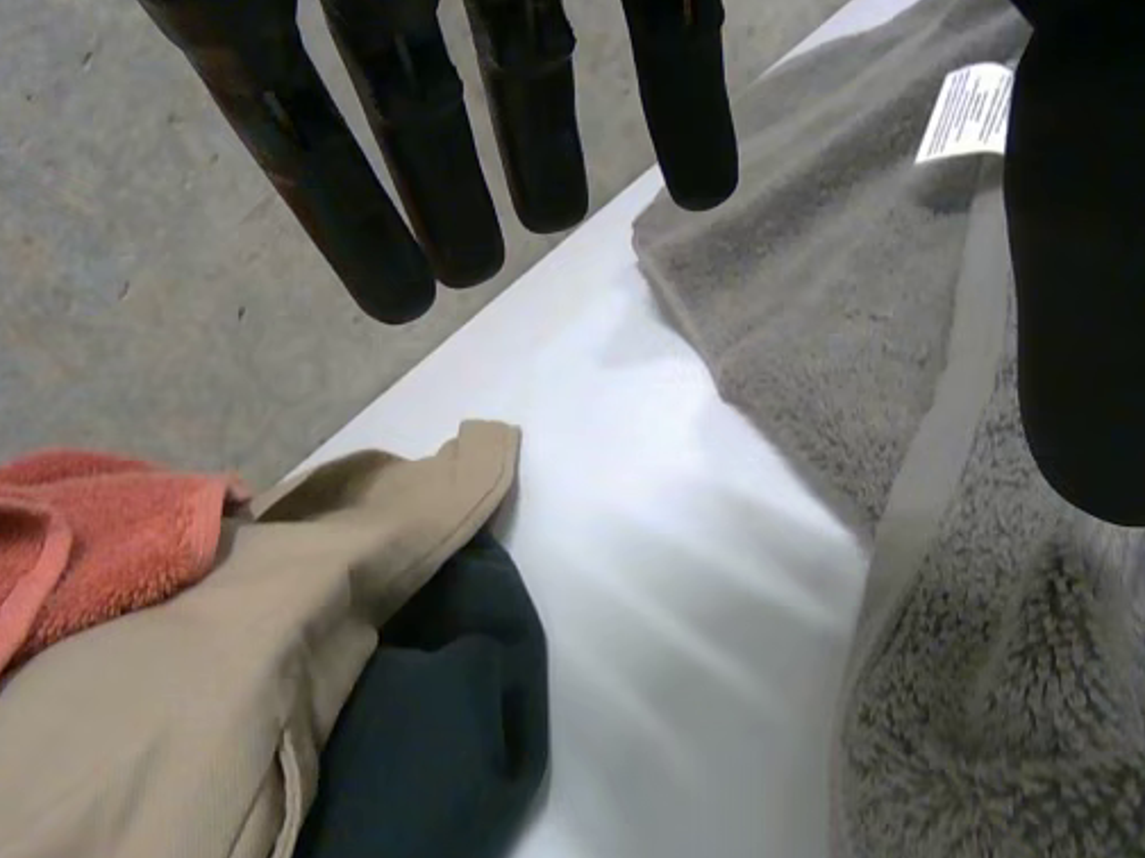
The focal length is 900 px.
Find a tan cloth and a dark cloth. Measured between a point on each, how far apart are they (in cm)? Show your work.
Tan cloth: pixel (155, 743), depth ≈ 19.2 cm
Dark cloth: pixel (437, 743), depth ≈ 21.0 cm
Gap in the image plane ≈ 5.7 cm
Depth gap = 21.0 − 19.2 = 1.8 cm
Straight-line distance = √(gap in the image plane² + depth gap²) = √(5.7² + 1.8²) = 6.0 cm
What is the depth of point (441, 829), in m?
0.198
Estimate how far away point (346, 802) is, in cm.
19.8
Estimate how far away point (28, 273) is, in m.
0.513
